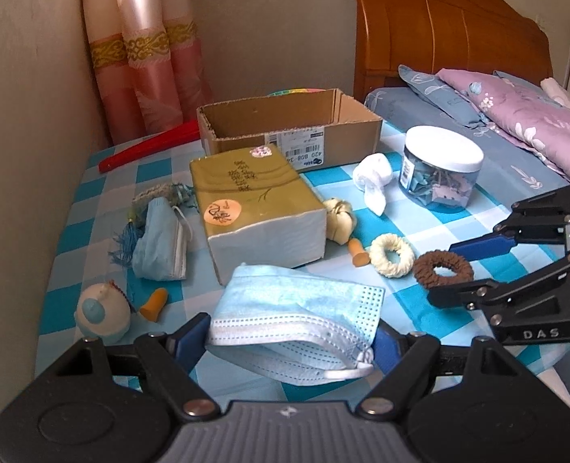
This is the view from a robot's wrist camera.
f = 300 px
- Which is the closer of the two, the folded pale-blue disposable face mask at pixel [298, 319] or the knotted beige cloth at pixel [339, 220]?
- It looks like the folded pale-blue disposable face mask is nearer.
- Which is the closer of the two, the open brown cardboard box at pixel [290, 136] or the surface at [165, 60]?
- It looks like the open brown cardboard box at pixel [290, 136] is nearer.
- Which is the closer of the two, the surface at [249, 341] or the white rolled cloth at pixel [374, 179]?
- It looks like the surface at [249, 341] is nearer.
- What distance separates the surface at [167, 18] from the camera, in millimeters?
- Depth: 502 mm.
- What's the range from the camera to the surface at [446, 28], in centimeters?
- Its depth is about 102.6 cm.
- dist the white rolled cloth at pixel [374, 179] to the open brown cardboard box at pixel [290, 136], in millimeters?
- 109 mm
